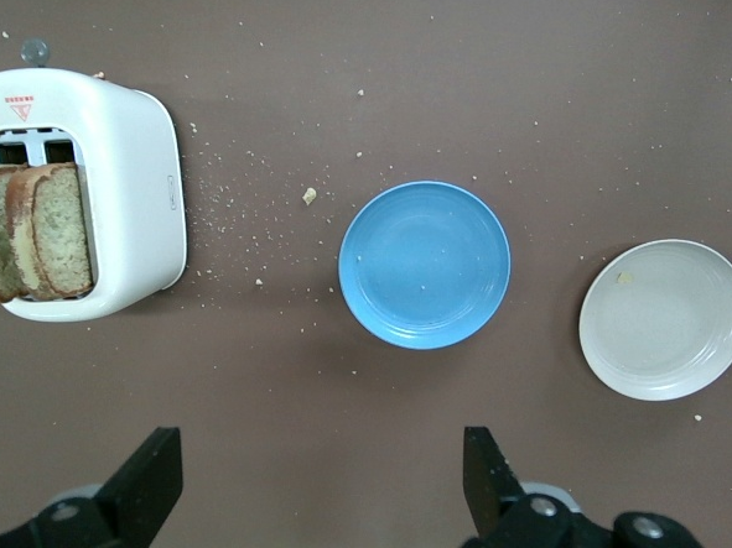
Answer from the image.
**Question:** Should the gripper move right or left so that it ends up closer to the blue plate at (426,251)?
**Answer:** right

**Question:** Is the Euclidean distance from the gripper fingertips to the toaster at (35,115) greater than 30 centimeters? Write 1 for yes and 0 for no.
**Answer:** 1

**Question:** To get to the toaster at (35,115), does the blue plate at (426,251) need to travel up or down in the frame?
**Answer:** up

